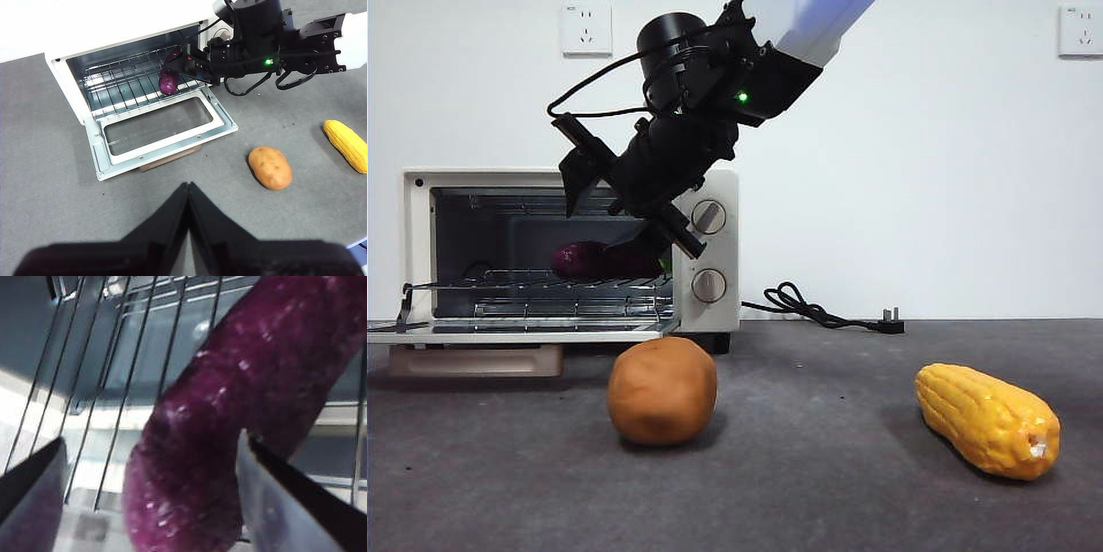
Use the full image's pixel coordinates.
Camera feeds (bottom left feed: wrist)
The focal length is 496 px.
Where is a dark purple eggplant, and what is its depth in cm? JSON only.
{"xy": [269, 377], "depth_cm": 13.6}
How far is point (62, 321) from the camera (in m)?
0.341
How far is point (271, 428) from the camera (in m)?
0.139
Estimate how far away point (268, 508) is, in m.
0.109
